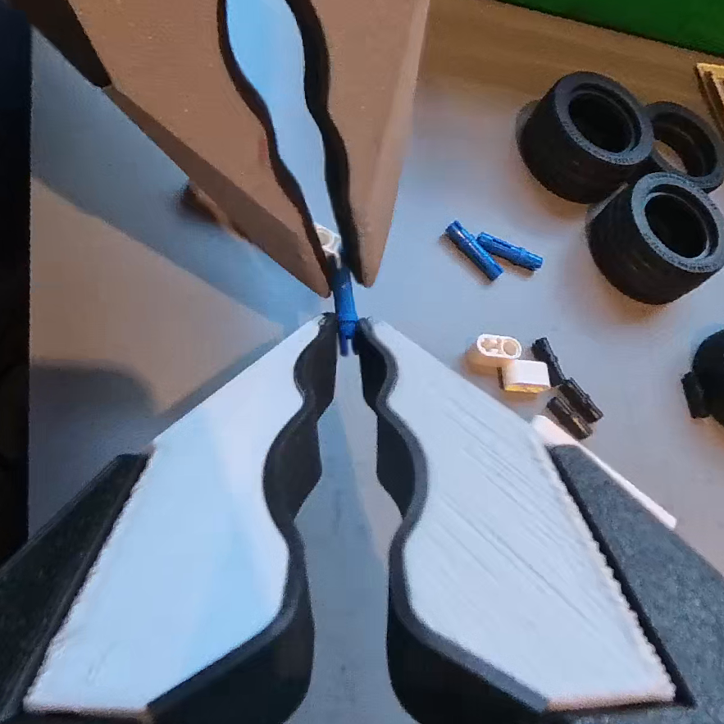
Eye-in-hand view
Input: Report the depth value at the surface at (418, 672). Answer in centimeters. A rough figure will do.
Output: About 7 centimeters.
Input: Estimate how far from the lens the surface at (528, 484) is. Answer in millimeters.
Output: Depth: 90 millimeters.
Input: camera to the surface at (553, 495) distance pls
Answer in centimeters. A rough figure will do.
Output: 9 centimeters or so.
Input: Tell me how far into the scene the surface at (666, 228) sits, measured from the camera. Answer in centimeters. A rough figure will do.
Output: Roughly 26 centimeters.
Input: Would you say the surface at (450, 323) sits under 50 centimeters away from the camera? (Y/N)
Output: Y
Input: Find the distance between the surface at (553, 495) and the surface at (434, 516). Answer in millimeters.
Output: About 17 millimeters.
